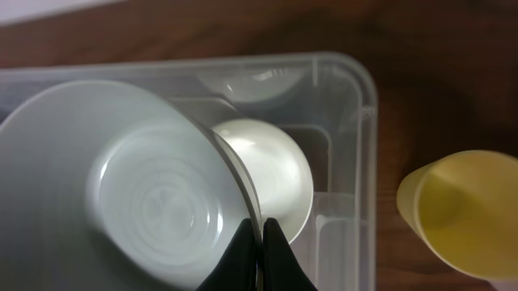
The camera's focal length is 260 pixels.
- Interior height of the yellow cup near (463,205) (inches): 3 inches
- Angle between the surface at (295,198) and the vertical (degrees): 85°
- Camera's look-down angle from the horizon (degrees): 76°
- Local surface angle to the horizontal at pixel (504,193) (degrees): 73°
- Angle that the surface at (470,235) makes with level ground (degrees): 88°
